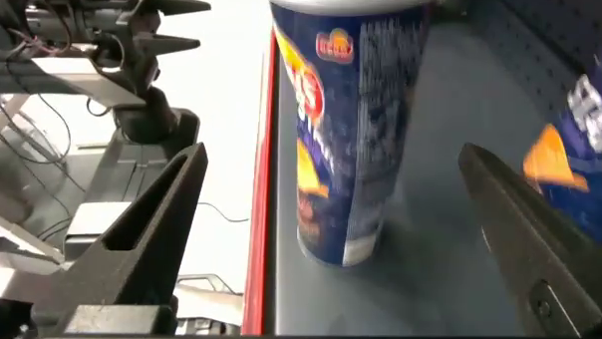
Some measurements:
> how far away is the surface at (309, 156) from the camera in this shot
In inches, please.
6.4 in
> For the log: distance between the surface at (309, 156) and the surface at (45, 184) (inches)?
73.2 in
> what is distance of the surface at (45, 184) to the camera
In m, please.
1.563 m
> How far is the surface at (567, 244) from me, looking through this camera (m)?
0.078 m
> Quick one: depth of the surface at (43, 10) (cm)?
40.3 cm
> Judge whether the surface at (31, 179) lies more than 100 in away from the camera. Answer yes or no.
no
